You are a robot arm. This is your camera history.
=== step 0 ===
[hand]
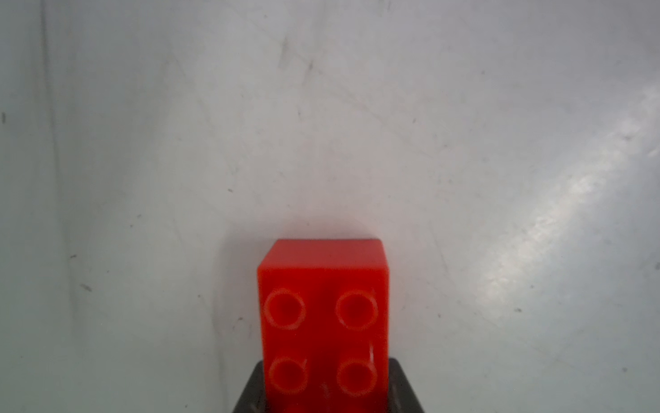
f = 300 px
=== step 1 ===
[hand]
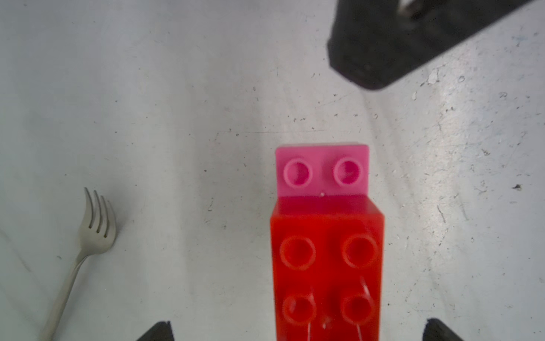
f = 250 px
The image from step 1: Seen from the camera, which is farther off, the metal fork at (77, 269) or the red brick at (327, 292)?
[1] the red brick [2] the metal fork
[2]
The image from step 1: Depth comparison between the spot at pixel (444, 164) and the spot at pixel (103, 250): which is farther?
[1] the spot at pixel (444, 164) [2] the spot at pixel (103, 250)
[2]
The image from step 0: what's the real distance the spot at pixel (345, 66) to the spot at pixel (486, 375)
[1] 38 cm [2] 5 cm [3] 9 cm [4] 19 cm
[3]
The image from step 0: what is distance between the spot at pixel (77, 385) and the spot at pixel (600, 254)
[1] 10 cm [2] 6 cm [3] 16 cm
[3]
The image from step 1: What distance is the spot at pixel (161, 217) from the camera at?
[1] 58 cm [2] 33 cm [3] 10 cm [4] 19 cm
[4]
